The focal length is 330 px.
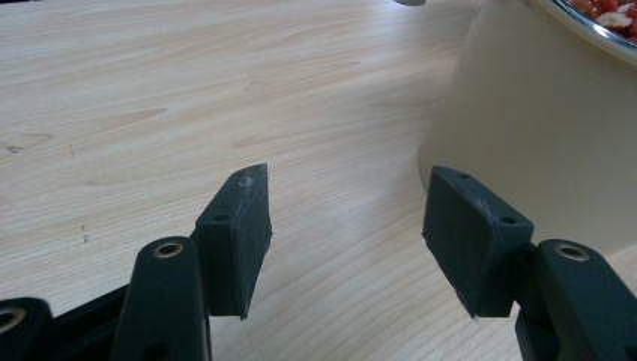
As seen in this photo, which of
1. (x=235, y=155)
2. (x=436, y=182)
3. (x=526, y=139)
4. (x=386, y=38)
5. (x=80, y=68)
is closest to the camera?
(x=436, y=182)

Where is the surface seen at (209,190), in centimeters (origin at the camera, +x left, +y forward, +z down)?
(6.8, 20.3, 0.6)

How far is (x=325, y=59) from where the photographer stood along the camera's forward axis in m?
0.30

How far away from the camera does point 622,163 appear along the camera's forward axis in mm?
122

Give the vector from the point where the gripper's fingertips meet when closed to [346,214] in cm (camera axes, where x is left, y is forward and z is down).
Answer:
(-0.8, 9.0, 1.3)

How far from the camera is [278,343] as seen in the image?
15.6 centimetres

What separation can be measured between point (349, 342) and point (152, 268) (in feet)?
0.41

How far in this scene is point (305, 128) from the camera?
246 millimetres

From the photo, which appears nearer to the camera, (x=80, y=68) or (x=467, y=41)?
(x=467, y=41)

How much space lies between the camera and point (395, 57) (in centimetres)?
31.8

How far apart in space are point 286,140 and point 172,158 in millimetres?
78

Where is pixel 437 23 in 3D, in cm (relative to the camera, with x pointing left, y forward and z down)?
(-13.7, 37.3, -18.1)

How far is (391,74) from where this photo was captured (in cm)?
30.1

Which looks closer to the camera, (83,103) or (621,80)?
(621,80)

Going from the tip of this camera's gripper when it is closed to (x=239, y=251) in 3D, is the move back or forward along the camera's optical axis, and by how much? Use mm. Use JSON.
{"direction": "back", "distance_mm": 38}

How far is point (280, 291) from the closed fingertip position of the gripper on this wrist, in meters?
0.08

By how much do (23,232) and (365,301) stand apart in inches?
7.40

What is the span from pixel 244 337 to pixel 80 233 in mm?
108

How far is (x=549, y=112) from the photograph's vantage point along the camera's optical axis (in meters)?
0.13

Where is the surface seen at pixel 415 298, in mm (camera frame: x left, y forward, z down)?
(-52, 176, 64)

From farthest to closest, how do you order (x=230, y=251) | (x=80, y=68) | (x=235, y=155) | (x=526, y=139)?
(x=80, y=68) → (x=235, y=155) → (x=526, y=139) → (x=230, y=251)

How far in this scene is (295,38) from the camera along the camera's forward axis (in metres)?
0.32

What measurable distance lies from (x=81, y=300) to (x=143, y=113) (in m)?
0.13

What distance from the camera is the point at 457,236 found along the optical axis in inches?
3.44

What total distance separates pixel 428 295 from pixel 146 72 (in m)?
0.27

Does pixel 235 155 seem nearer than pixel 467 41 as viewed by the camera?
No

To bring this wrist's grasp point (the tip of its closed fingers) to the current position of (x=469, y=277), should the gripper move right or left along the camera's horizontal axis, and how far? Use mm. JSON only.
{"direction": "right", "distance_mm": 28}
